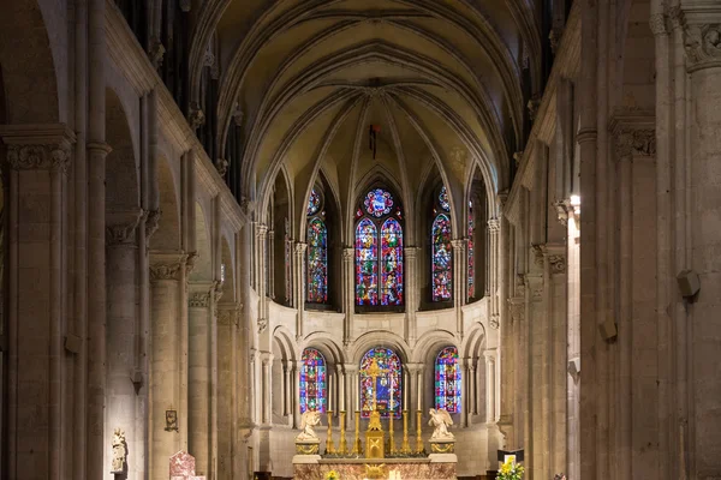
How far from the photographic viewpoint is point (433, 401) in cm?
5562

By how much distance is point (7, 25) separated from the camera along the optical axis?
71.2 ft

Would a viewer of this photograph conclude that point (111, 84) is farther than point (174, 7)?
No

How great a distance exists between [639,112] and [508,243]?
69.9ft

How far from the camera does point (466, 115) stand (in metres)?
49.1

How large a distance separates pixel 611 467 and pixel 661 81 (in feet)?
27.5

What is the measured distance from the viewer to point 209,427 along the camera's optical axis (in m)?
38.5

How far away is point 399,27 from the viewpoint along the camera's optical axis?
44.8 metres

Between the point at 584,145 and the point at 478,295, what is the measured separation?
1131 inches

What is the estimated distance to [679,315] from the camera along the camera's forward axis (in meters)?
16.3

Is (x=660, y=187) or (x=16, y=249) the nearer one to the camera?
(x=660, y=187)

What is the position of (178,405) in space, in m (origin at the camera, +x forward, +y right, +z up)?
(33.53, -4.18, -3.79)

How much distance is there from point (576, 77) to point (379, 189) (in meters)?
28.4

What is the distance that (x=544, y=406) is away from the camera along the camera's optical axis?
1323 inches

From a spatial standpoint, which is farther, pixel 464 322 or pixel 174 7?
pixel 464 322

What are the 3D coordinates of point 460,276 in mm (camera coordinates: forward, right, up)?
(54344, 3732, -1363)

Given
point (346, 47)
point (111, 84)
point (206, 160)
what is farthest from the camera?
point (346, 47)

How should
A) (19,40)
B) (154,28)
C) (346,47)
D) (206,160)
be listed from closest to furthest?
(19,40)
(154,28)
(206,160)
(346,47)

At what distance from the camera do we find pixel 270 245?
176ft

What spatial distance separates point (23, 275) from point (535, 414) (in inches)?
701

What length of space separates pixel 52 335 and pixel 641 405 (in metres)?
8.90

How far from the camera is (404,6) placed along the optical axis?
143 feet

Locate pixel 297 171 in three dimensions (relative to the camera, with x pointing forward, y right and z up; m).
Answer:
(54.28, -2.34, 2.57)
